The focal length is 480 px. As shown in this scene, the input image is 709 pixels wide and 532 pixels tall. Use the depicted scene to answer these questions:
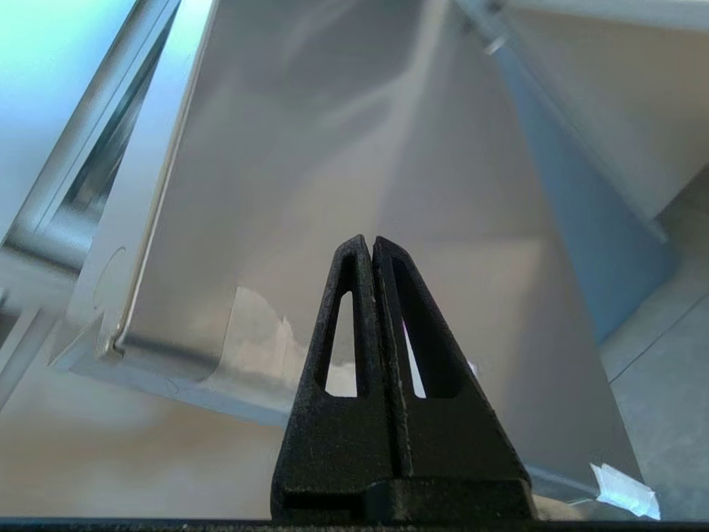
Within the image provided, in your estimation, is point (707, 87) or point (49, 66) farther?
point (707, 87)

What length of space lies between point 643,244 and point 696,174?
231mm

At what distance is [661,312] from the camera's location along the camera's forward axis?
1.135m

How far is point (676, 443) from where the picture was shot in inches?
40.36

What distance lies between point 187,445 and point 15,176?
25.51 inches

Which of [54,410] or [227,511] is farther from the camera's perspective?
[227,511]

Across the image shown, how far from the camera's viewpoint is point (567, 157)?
0.907 metres

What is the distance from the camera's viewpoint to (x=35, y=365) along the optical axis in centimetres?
75.2

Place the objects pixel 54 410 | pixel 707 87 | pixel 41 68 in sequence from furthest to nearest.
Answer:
pixel 707 87
pixel 54 410
pixel 41 68

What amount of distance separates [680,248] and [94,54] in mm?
1259

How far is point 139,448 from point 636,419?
1057 millimetres

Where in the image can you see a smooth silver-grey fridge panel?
[329,185]

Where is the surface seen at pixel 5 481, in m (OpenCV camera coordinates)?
(-0.646, 0.399, 0.848)

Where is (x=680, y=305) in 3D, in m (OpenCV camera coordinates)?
(0.735, 0.089, 1.116)

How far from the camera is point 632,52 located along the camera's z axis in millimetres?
891

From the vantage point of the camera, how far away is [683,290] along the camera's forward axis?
1.125 metres

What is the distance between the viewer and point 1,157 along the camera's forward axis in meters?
0.509

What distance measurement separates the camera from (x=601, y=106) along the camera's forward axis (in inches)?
36.66
